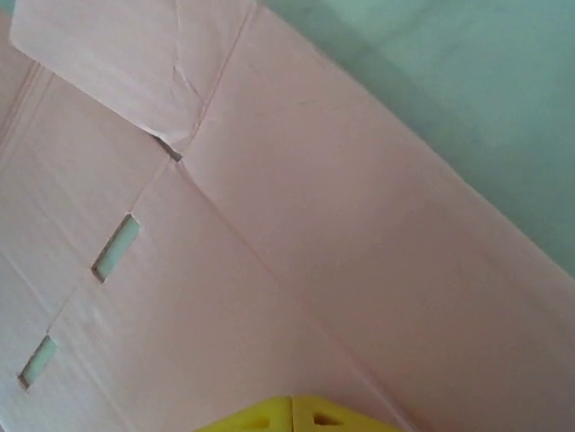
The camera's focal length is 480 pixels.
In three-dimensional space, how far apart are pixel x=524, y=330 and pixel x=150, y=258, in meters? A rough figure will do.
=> 0.08
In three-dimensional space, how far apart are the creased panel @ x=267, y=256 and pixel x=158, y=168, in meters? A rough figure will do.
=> 0.04
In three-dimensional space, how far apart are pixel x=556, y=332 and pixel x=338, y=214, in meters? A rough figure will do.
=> 0.04
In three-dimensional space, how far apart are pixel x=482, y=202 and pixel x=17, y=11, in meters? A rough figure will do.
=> 0.12
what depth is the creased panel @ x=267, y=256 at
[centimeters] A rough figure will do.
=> 10
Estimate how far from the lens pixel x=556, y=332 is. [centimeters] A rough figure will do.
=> 7
